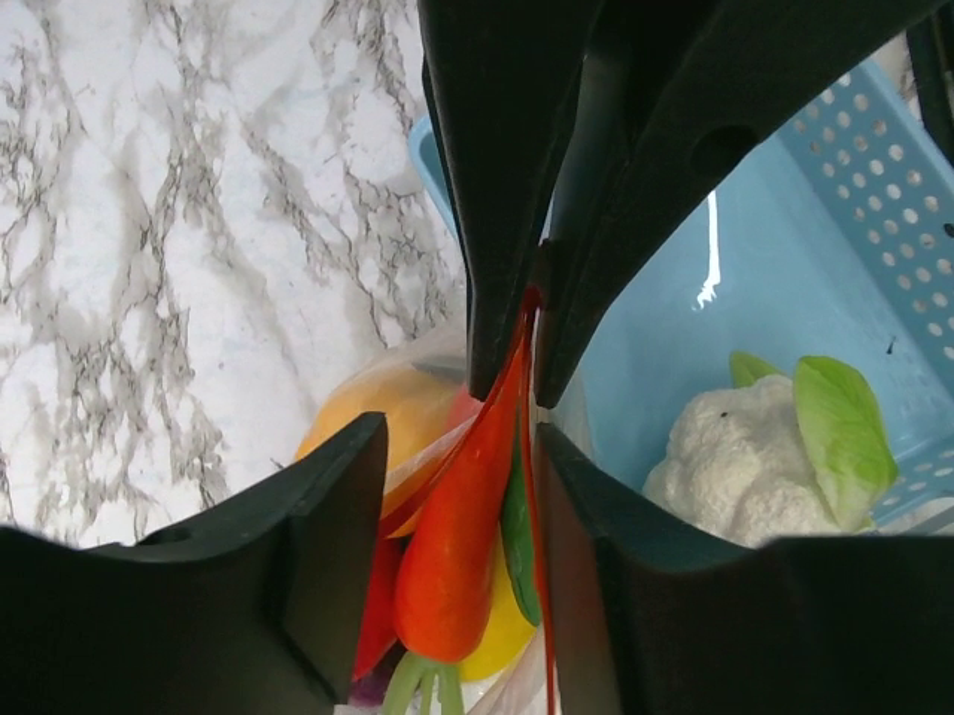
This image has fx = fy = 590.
What lateral offset do the fingertips have to make up to be aligned with the white cauliflower in centimetres? Answer in JSON. Positive means right. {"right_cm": 11}
Distance the end effector must still advance to come level with the white cauliflower in centimetres? Answer in JSON. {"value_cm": 4}
